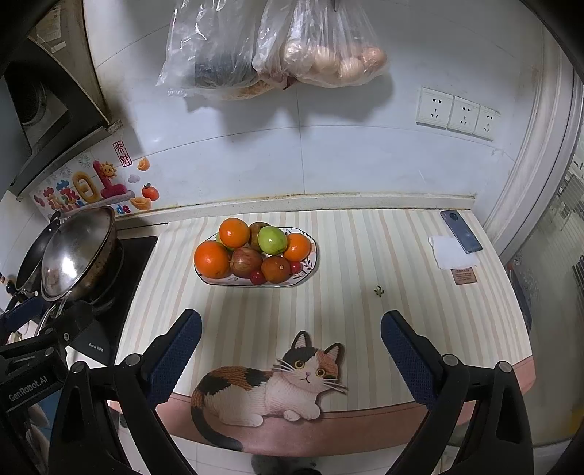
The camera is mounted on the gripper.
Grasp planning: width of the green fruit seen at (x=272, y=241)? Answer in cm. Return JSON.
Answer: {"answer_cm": 5.4}
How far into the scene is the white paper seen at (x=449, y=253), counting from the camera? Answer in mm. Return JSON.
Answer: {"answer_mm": 455}
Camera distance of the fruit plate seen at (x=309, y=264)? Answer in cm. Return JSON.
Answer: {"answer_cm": 46.0}
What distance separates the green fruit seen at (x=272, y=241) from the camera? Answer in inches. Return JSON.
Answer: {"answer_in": 16.4}
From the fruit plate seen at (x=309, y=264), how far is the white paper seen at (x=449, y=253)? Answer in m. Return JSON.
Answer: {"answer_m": 0.351}
